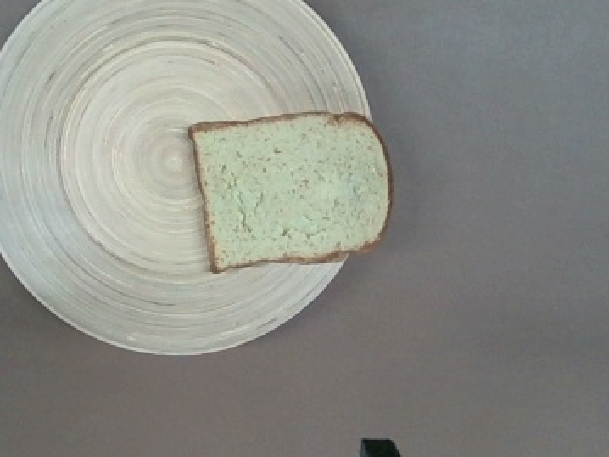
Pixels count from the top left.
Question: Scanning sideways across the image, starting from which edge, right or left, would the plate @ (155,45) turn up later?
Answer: right

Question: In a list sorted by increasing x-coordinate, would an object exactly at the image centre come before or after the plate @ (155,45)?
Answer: after

